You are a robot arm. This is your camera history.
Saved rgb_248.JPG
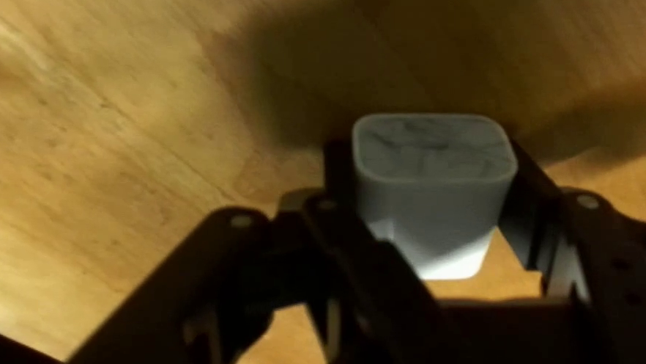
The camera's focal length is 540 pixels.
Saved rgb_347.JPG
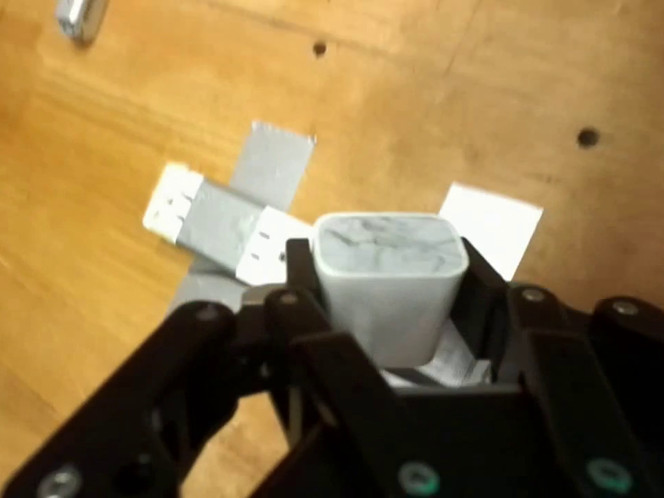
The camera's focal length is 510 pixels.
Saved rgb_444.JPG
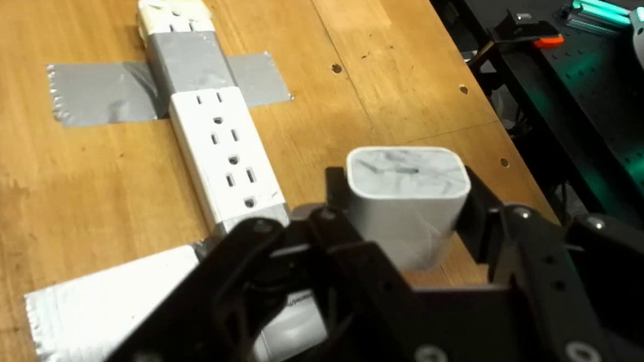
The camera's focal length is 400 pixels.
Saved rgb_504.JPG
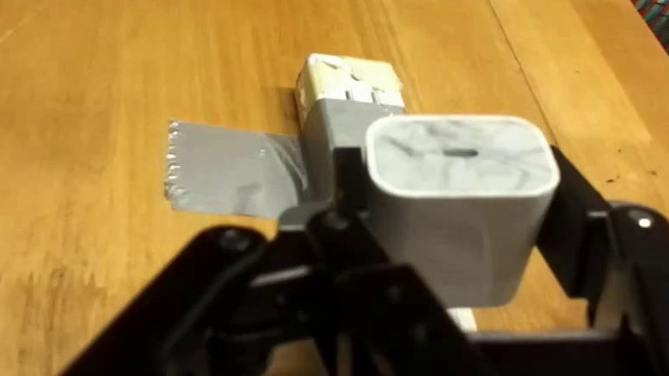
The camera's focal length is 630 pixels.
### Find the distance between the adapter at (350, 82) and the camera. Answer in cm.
29.0

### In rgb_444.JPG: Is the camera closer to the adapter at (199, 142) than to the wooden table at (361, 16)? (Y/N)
Y.

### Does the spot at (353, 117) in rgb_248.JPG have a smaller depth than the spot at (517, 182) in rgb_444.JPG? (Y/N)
Y.

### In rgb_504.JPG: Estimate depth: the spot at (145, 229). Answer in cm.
24.4

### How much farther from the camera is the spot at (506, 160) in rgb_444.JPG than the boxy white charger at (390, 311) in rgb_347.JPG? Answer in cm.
22.4

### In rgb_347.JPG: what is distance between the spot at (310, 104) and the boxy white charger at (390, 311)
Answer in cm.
20.5

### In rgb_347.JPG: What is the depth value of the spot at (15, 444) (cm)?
37.0

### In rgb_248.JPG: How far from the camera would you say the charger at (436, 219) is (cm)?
14.1

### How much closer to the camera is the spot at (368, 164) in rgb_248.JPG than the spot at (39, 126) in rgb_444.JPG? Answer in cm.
10.8

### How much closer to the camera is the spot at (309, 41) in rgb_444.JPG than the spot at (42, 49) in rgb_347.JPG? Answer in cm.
5.6

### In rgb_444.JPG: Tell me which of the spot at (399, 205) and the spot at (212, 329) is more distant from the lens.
spot at (399, 205)

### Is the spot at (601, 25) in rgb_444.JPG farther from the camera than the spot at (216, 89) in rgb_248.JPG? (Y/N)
Y.

